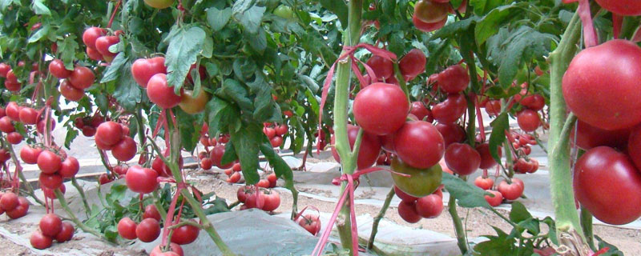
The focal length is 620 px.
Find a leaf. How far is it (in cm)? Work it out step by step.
Position in the image: (183, 54)
Opposite edges: (171, 86), (194, 26)
Apparent size = √((194 − 171)² + (86 − 26)²) = 64 px
True size ≈ 11.5 cm
Depth = focal length × true size / apparent size = 620 × 11.5 / 64 = 111.4 cm
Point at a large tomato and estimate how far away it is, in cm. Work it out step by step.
Position in the image: (380, 108)
Opposite edges: (354, 114), (409, 102)
Apparent size = √((409 − 354)² + (114 − 102)²) = 56 px
True size ≈ 7.2 cm
Depth = focal length × true size / apparent size = 620 × 7.2 / 56 = 79.7 cm
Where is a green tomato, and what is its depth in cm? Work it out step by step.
Position in the image: (416, 178)
Opposite edges: (392, 174), (440, 184)
Apparent size = √((440 − 392)² + (184 − 174)²) = 49 px
True size ≈ 7.0 cm
Depth = focal length × true size / apparent size = 620 × 7.0 / 49 = 88.6 cm
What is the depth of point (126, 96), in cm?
137.3
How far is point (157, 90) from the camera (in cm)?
112.8
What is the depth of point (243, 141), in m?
1.326
